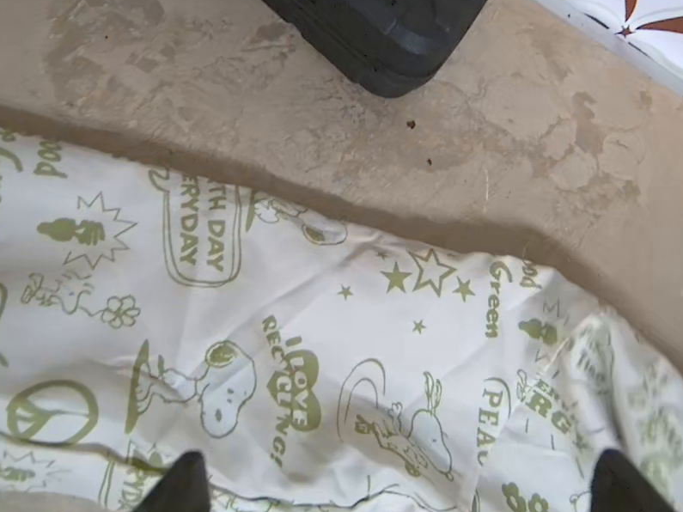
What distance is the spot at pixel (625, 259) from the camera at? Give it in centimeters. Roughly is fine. 39 centimeters
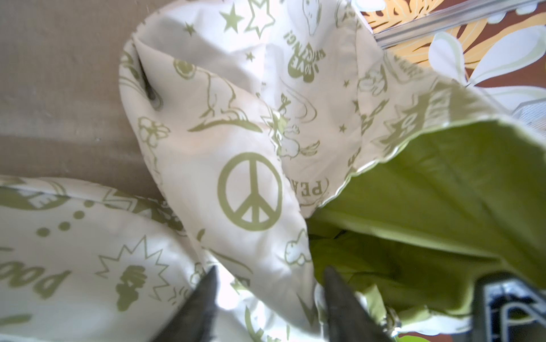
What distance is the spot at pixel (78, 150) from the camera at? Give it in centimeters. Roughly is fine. 11 centimeters
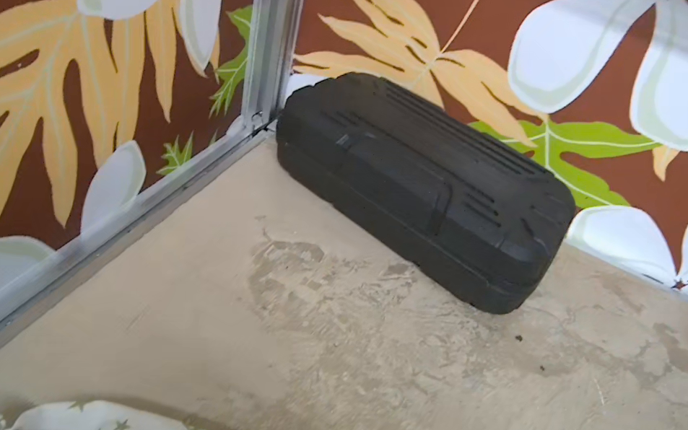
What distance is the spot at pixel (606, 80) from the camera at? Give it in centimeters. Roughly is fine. 43 centimeters
